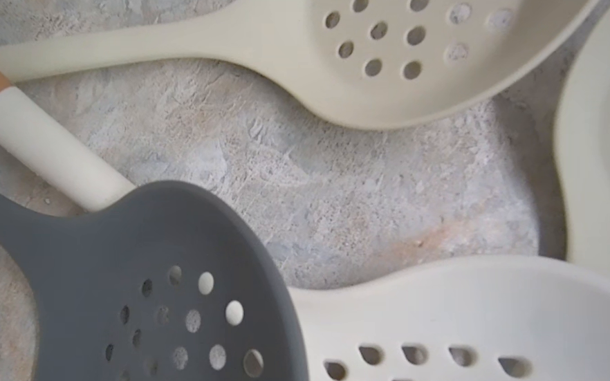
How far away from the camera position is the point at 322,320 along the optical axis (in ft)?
0.472

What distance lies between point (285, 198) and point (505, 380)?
0.272 feet

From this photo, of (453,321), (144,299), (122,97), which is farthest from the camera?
(122,97)

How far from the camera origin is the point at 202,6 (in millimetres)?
181

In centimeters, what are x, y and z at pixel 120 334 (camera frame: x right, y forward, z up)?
(-5.4, 12.5, -3.9)

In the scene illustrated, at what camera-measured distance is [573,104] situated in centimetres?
16.8

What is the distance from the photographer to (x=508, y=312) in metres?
0.141

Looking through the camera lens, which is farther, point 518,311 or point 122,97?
point 122,97

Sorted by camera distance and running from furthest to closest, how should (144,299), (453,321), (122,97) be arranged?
1. (122,97)
2. (453,321)
3. (144,299)

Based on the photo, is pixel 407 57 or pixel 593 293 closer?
pixel 593 293

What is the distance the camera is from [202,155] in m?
0.164

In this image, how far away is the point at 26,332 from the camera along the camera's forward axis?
0.137 metres

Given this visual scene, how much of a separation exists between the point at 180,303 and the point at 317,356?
1.94 inches

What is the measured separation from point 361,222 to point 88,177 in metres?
0.091

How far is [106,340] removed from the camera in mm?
126

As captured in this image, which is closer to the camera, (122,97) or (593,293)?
(593,293)

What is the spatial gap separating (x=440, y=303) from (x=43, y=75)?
0.500 ft

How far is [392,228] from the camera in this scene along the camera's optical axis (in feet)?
0.545

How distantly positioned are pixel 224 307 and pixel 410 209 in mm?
83

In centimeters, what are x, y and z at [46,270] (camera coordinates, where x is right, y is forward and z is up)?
(-8.4, 13.5, -2.4)

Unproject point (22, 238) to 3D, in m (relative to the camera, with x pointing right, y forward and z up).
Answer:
(-0.093, 0.137, -0.014)

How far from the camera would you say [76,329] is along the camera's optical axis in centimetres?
13.0

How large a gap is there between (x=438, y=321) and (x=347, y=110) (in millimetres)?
69
